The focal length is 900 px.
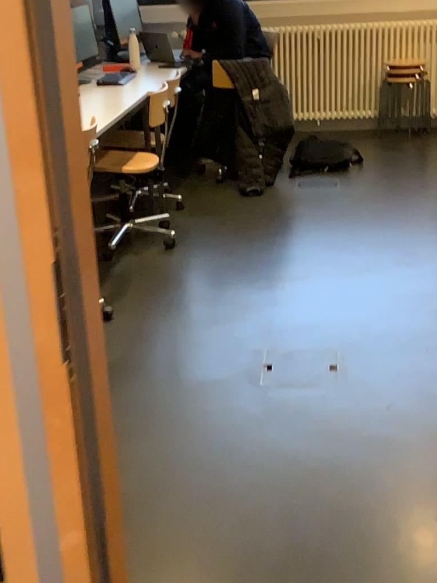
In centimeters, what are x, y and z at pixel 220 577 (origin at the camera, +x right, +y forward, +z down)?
(0, 221, 69)

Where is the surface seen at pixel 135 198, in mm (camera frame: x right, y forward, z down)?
(-444, 4826, -496)

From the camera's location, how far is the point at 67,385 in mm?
1220

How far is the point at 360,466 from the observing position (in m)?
2.65

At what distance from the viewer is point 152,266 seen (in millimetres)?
4361

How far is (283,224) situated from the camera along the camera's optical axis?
4.88 metres

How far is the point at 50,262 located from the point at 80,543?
42 centimetres

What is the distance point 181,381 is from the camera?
3.25 metres

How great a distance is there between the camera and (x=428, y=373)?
3.18 m

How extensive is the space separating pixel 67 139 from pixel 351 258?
3298 mm

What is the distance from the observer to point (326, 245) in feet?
14.8

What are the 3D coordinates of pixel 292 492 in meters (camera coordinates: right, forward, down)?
(0.21, 2.54, 0.56)

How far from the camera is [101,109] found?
14.3 ft

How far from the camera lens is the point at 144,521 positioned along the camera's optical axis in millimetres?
2465
